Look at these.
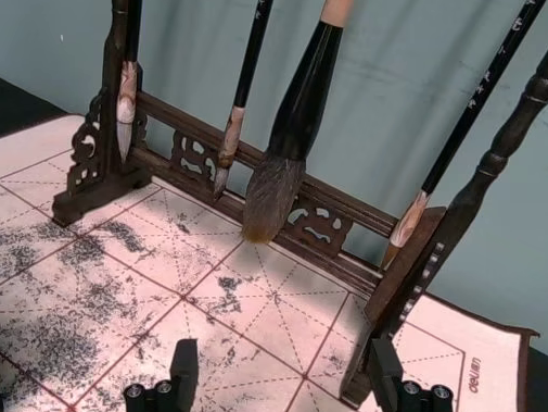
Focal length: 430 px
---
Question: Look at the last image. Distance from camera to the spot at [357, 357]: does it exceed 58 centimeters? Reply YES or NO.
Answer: NO

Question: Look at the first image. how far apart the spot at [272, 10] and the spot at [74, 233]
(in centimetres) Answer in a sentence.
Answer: Going straight from the spot at [272, 10] to the spot at [74, 233] covers 23.3 centimeters.

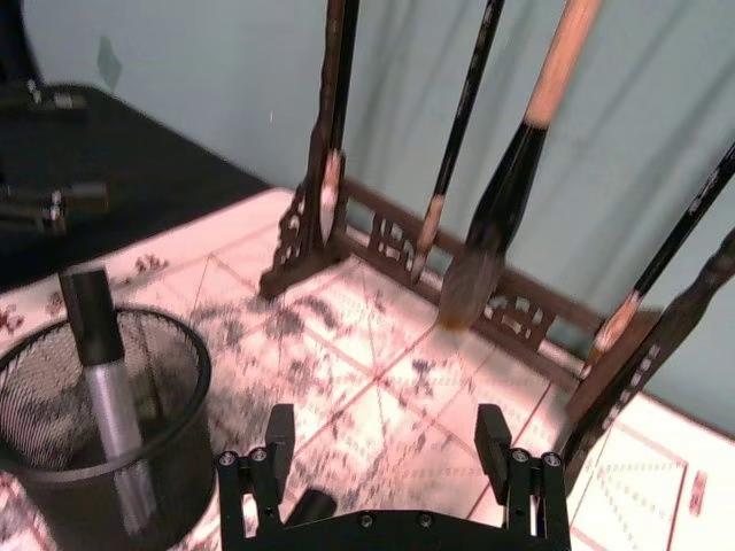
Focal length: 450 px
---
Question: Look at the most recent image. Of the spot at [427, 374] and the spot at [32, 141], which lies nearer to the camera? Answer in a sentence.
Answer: Comparing how far the spot at [427, 374] and the spot at [32, 141] are from the camera, the nearer is the spot at [427, 374].

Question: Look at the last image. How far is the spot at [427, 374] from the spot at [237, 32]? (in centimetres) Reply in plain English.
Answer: Straight-line distance, the spot at [427, 374] to the spot at [237, 32]: 39.6 centimeters.

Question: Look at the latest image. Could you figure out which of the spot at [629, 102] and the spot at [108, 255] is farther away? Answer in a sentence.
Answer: Of the spot at [629, 102] and the spot at [108, 255], the one with the larger depth is the spot at [108, 255].

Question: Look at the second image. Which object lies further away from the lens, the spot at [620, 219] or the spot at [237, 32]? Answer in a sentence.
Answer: Given the spot at [620, 219] and the spot at [237, 32], the farther one from the lens is the spot at [237, 32].

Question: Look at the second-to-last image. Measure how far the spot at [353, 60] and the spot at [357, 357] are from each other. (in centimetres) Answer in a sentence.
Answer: The Euclidean distance from the spot at [353, 60] to the spot at [357, 357] measures 22.2 centimeters.

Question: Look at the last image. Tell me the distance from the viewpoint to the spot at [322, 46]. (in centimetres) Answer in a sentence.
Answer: From the look of it, the spot at [322, 46] is 41.5 centimeters from the camera.

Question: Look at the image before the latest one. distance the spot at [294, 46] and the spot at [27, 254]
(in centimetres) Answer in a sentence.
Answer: In the real scene, the spot at [294, 46] and the spot at [27, 254] are separated by 25.6 centimeters, point to point.

